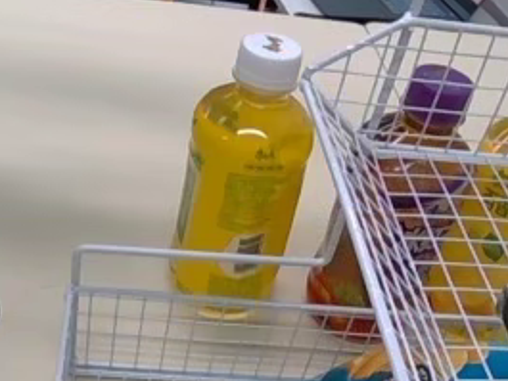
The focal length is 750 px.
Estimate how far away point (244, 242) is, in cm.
37.0
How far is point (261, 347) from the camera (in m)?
0.393
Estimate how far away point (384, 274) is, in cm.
20.5
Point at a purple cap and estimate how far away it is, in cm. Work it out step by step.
Location: (438, 90)
Endpoints: (409, 85), (466, 108)
Size in the image = sqrt((466 - 409)^2 + (108 - 85)^2) = 61 px
Physical size: about 2.4 cm
Depth = focal length * physical size / size in the image = 750 * 2.4 / 61 = 29.5 cm
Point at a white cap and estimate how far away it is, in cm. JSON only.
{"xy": [267, 60], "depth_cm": 32.5}
